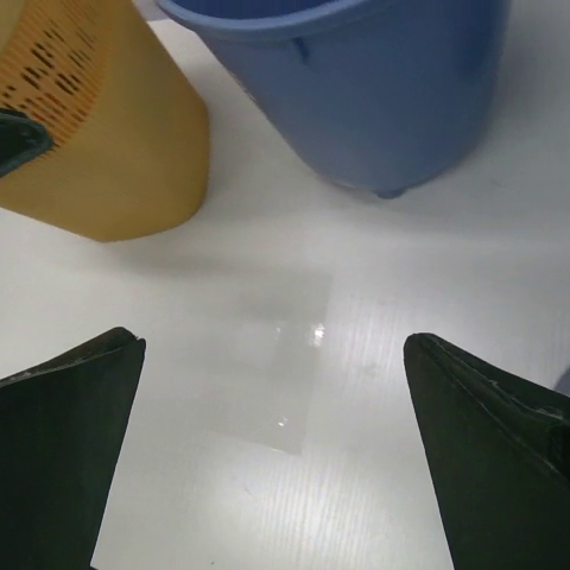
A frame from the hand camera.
* **can see the orange basket:** true
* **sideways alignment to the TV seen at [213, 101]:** not in the image
